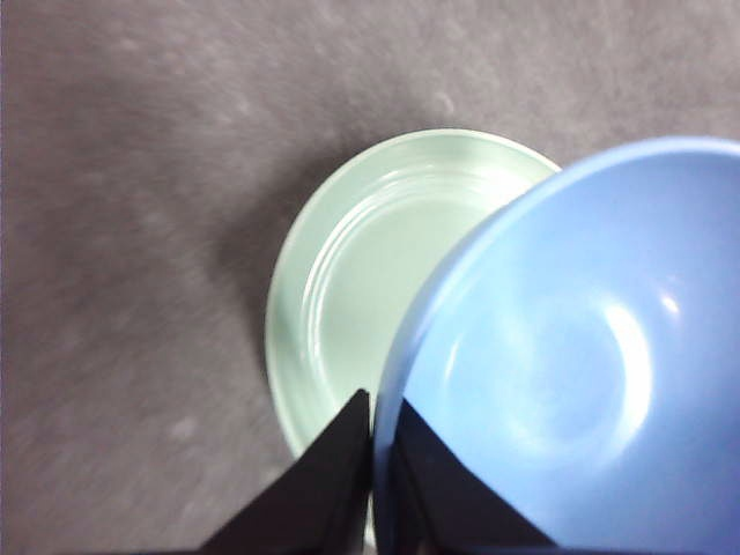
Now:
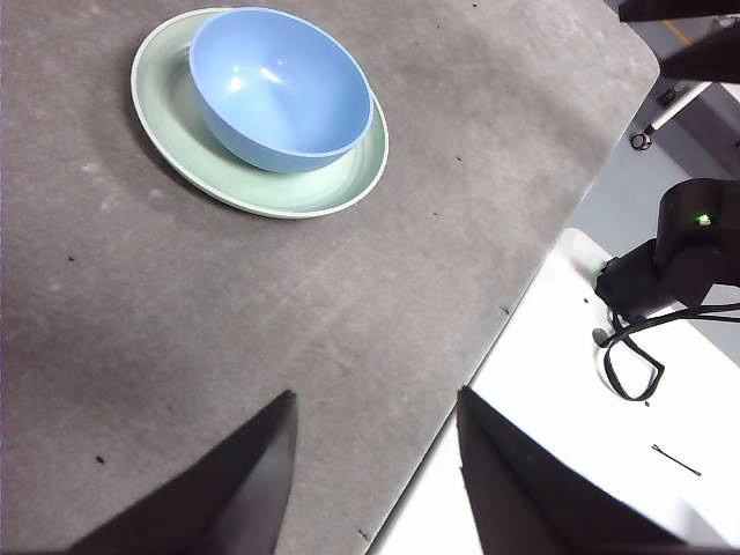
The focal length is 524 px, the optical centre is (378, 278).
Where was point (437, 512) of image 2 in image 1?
out of view
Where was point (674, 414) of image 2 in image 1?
out of view
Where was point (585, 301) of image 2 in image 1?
out of view
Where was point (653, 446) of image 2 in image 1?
out of view
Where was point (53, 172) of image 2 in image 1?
[128, 436]
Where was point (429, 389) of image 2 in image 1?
out of view
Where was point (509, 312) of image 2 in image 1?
out of view
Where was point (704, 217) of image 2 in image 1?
out of view
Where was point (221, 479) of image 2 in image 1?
on the gripper
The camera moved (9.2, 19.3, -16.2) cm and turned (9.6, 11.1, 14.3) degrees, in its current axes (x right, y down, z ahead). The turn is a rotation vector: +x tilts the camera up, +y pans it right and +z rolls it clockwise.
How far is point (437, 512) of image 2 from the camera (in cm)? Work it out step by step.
In image 1: out of view, so can't triangulate
Estimated depth ≈ 35.2 cm
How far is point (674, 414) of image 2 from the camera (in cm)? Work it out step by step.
In image 1: out of view, so can't triangulate
Estimated depth ≈ 48.9 cm
